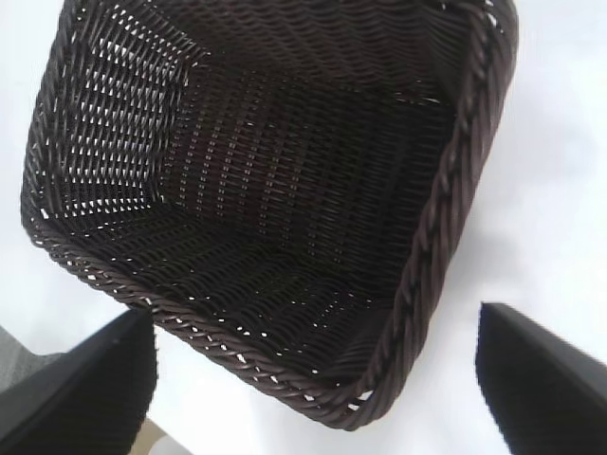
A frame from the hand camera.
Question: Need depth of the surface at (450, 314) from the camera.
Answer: Approximately 26.5 centimetres.

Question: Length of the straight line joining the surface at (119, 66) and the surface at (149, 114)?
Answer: Approximately 4.1 centimetres.

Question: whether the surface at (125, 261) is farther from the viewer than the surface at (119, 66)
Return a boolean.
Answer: False

